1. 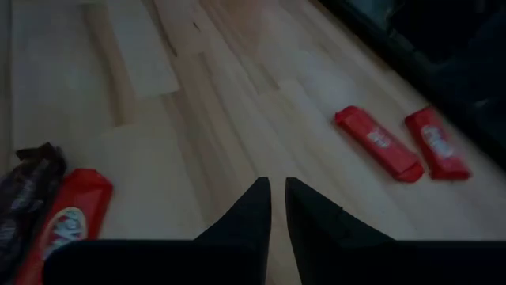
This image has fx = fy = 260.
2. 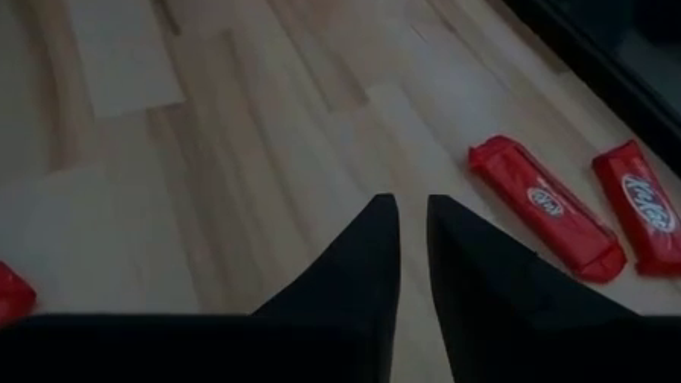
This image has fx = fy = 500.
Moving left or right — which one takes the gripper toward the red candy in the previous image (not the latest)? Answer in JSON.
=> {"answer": "left"}
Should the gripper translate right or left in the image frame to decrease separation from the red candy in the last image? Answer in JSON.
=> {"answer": "right"}
